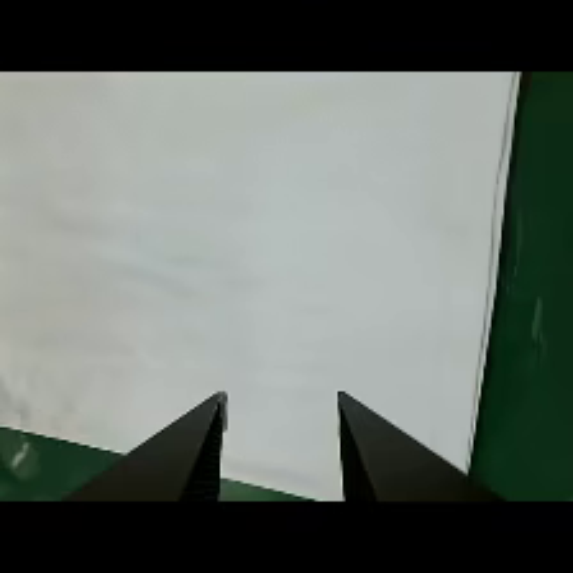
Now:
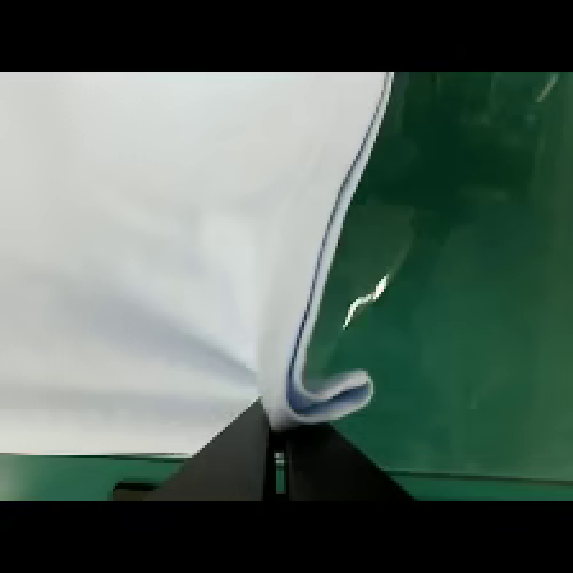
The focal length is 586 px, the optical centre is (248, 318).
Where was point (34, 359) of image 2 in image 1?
out of view
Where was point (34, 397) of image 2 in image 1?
out of view
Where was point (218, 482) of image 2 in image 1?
on the gripper
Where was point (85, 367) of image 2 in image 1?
out of view
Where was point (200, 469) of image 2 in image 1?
on the gripper
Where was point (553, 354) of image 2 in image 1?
out of view
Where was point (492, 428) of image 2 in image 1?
out of view
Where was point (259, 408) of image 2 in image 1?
on the gripper
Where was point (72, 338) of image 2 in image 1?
out of view
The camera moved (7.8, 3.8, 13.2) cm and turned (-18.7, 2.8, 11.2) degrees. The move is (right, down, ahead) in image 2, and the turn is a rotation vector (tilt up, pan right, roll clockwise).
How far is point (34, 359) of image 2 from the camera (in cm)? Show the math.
Same point in image 1: out of view, so can't triangulate
Depth ≈ 29.1 cm
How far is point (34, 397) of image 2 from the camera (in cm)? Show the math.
Same point in image 1: out of view, so can't triangulate
Depth ≈ 30.3 cm
